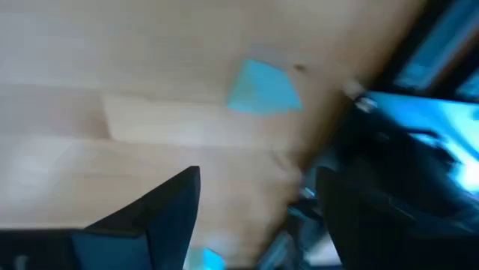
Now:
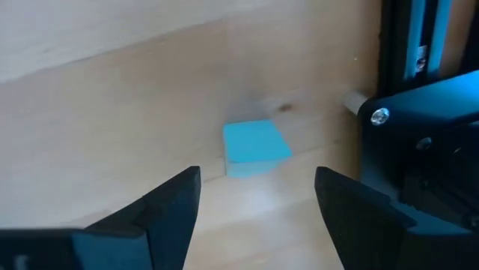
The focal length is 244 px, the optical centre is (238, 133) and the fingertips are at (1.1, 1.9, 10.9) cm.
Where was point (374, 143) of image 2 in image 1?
[351, 126]
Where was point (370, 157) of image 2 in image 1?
[343, 135]
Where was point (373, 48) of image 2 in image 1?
[387, 51]
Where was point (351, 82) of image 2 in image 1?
[357, 68]
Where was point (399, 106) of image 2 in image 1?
[381, 101]
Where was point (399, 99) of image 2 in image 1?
[383, 96]
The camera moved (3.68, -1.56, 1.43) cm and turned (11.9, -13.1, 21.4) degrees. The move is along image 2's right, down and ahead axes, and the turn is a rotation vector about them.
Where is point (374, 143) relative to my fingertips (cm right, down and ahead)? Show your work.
In image 1: (351, 126)
Lens distortion: small
Corrected for the turn = (351, 126) rotated by (-11.9, 13.1, -21.4) degrees = (424, 120)
Shift in x = 424 − 374 = 50 px
Pixels from centre = 424 − 238 = 186 px
Depth = (focal length × move right − pixels from centre × move ahead) / shift = (244 × 3.68 − 186 × 1.43) / 50 = (897.92 − 265.98) / 50 = 631.94 / 50 = 12.6 cm
Right of the camera = (x − centre x) × depth / focal length = (374 − 238) × 12.6 / 244 = 7.0 cm
Down from the camera = (y − centre y) × depth / focal length = (143 − 133) × 12.6 / 244 = 0.5 cm
From the fingertips = (right, down, depth) − fingertips = (7.0, 0.5, 12.6) − (1.1, 1.9, 10.9) = (5.9, -1.4, 1.7) cm
Between the fingers? no
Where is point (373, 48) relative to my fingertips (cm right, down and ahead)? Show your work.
In image 1: (387, 51)
Lens distortion: small
Corrected for the turn = (387, 51) rotated by (-11.9, 13.1, -21.4) degrees = (422, 32)
Shift in x = 422 − 373 = 49 px
Pixels from centre = 422 − 238 = 184 px
Depth = (focal length × move right − pixels from centre × move ahead) / shift = (244 × 3.68 − 184 × 1.43) / 49 = (897.92 − 263.12) / 49 = 634.8 / 49 = 13.0 cm
Right of the camera = (x − centre x) × depth / focal length = (373 − 238) × 13.0 / 244 = 7.2 cm
Down from the camera = (y − centre y) × depth / focal length = (48 − 133) × 13.0 / 244 = -4.5 cm
From the fingertips = (right, down, depth) − fingertips = (7.2, -4.5, 13.0) − (1.1, 1.9, 10.9) = (6.1, -6.4, 2.1) cm
Between the fingers? no
